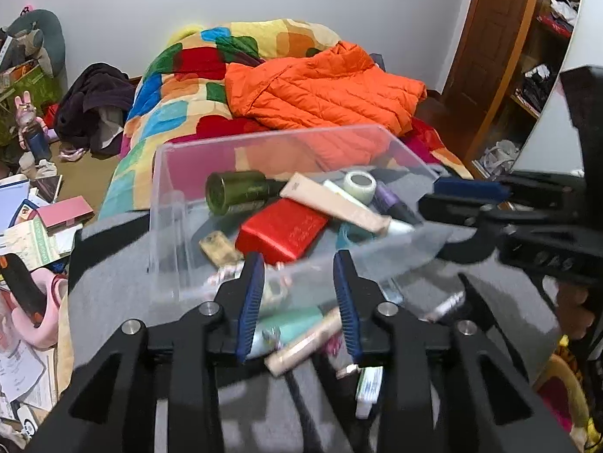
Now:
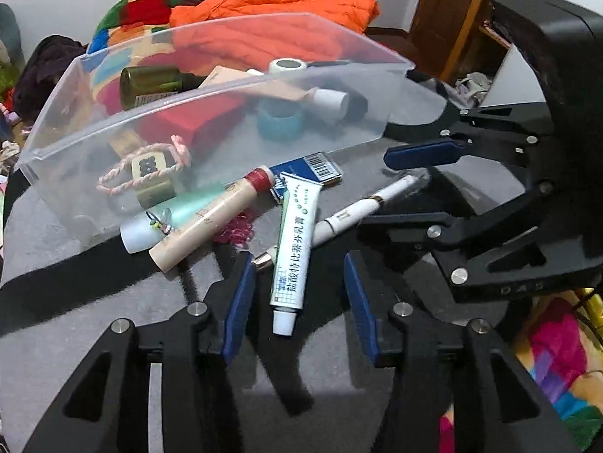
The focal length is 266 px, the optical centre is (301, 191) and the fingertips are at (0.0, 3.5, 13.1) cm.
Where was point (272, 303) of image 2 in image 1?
[358, 398]
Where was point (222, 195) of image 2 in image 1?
[323, 322]
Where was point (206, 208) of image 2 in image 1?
[308, 331]
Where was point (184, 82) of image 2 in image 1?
[268, 189]
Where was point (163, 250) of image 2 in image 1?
[277, 361]
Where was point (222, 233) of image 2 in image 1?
[320, 349]
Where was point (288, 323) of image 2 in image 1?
[366, 411]
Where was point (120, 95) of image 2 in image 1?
[206, 193]
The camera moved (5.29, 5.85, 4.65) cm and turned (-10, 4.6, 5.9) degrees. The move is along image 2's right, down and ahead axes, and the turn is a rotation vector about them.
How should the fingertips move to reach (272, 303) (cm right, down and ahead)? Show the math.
Same point in image 1: (358, 398)
Lens distortion: too large to triangulate
Depth ≈ 11.4 cm
Right of the camera ≈ -1.3 cm
Down from the camera ≈ 5.1 cm
From the fingertips = (right, down, depth) - fingertips = (-1.3, 5.1, 11.4) - (0.0, 3.5, 13.1) = (-1.3, 1.6, -1.7) cm
Between the fingers? maybe
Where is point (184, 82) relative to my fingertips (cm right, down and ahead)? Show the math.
Same point in image 1: (268, 189)
Lens distortion: too large to triangulate
Depth ≈ 21.8 cm
Right of the camera ≈ -11.0 cm
Down from the camera ≈ -10.2 cm
From the fingertips = (right, down, depth) - fingertips = (-11.0, -10.2, 21.8) - (0.0, 3.5, 13.1) = (-11.0, -13.7, 8.7) cm
Between the fingers? no
